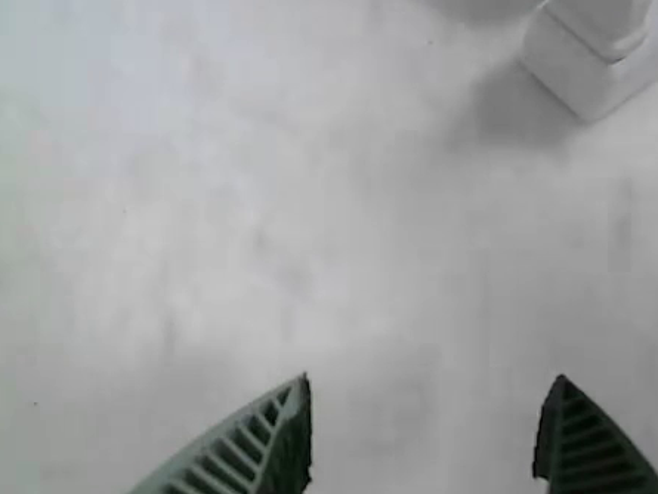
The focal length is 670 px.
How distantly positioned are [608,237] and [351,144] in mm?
72

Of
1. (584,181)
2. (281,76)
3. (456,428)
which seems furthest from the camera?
(281,76)

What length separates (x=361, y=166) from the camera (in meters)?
0.18

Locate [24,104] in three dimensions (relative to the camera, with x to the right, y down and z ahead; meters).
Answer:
(-0.090, -0.042, 0.202)

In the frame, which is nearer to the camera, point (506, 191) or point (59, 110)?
point (506, 191)

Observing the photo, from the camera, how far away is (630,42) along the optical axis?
15.6 centimetres

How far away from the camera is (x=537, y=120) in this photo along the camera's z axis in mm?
182

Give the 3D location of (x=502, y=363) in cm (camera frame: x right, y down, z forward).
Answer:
(4.1, 2.8, 15.7)

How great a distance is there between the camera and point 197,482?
97mm

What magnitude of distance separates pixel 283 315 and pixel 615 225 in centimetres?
8.7

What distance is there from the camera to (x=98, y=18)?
0.697 ft

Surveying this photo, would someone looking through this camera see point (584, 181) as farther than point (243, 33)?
No

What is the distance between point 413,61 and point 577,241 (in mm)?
70

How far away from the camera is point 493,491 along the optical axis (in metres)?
0.15

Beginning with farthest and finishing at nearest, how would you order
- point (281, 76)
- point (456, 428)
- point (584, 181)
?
point (281, 76), point (584, 181), point (456, 428)

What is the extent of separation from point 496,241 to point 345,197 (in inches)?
1.62

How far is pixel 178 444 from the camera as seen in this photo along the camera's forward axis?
15.7 centimetres

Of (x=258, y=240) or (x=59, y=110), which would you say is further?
(x=59, y=110)

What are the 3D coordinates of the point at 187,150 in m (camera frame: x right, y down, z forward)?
(-0.040, -0.027, 0.190)

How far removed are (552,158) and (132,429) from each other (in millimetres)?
127

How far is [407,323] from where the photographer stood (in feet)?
0.54

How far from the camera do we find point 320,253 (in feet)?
0.57
